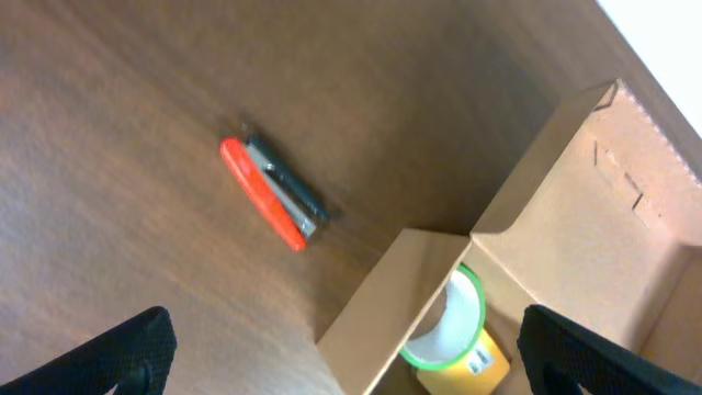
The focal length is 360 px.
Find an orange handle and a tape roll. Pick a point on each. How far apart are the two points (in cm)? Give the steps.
Orange handle: pixel (235, 155), depth: about 27.1 cm
Tape roll: pixel (432, 351), depth: about 31.1 cm
Offset across the image: about 23.1 cm
Depth offset = 31.1 - 27.1 = 4.0 cm
Straight-line distance = sqrt(offset across the image^2 + depth offset^2) = sqrt(23.1^2 + 4.0^2) = 23.4 cm
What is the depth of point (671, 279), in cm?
30.7
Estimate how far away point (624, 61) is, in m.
0.440
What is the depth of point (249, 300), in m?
0.293
